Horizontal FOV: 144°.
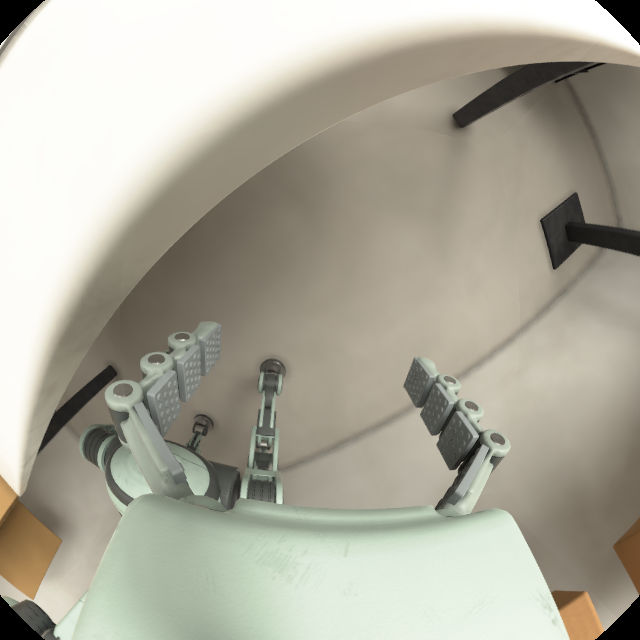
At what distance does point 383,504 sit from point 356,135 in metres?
1.171

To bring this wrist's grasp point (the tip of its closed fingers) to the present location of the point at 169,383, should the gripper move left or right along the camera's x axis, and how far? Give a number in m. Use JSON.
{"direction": "left", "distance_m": 0.055}

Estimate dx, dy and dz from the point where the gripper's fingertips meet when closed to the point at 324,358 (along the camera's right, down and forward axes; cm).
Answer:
(1.7, 11.2, 73.1)

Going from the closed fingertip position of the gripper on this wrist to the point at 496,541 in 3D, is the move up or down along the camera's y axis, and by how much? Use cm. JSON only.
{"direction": "down", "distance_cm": 2.2}

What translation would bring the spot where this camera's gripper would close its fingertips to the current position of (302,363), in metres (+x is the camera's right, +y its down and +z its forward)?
(-0.060, 0.130, 0.736)

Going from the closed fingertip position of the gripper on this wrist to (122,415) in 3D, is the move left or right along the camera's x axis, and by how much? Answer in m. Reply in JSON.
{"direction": "left", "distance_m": 0.064}

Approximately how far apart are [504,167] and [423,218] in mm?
433

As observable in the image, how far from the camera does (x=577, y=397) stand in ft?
1.552

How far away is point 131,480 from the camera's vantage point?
0.267 metres

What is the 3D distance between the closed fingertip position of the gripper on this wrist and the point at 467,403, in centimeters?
8.6

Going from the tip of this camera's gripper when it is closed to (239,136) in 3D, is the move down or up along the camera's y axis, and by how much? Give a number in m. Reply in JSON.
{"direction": "up", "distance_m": 0.063}

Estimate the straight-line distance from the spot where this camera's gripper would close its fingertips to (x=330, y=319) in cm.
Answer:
68.5

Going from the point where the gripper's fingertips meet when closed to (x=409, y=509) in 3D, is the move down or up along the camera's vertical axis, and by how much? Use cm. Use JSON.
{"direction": "down", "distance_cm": 1.9}

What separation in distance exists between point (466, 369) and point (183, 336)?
1064 mm

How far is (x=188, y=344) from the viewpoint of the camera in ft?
0.356

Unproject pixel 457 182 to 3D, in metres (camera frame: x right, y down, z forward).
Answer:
(0.460, -0.460, 0.678)

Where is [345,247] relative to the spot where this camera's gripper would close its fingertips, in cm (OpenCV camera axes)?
(7.9, -24.4, 60.7)

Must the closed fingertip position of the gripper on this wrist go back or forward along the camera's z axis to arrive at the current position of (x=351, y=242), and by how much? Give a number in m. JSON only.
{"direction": "forward", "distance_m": 0.602}

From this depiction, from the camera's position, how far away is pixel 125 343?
2.788 ft

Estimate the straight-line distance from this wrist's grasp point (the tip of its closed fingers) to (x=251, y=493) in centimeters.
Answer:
37.2
